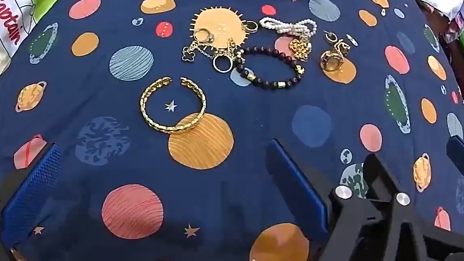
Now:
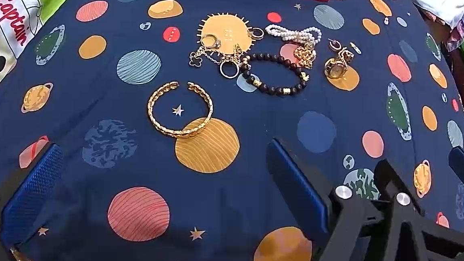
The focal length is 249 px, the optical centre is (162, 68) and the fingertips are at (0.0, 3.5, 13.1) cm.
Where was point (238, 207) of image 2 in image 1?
[232, 203]
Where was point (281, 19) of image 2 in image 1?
[275, 12]
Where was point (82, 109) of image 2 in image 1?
[75, 107]
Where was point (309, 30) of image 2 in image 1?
[304, 23]
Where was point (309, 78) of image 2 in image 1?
[304, 71]
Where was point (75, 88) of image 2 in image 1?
[68, 85]
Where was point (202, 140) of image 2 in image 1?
[196, 136]
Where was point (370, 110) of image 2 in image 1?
[368, 103]
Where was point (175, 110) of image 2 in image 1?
[168, 105]
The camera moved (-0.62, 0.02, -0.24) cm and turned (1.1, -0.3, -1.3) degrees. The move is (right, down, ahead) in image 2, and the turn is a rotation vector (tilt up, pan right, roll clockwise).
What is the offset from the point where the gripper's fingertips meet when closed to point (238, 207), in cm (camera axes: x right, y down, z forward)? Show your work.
Match in image 1: (232, 203)
Lens distortion: too large to triangulate
Depth ≈ 16.4 cm
Right of the camera ≈ 5.9 cm
Down from the camera ≈ 10.7 cm
From the fingertips = (right, down, depth) - fingertips = (5.9, 10.7, 16.4) - (0.0, 3.5, 13.1) = (5.9, 7.2, 3.3) cm
Would closing now pinch that exact spot? no
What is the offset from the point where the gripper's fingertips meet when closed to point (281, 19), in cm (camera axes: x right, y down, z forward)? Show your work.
Match in image 1: (275, 12)
Lens distortion: too large to triangulate
Depth ≈ 29.7 cm
Right of the camera ≈ 15.7 cm
Down from the camera ≈ -6.5 cm
From the fingertips = (right, down, depth) - fingertips = (15.7, -6.5, 29.7) - (0.0, 3.5, 13.1) = (15.7, -10.0, 16.6) cm
Would closing now pinch that exact spot? no
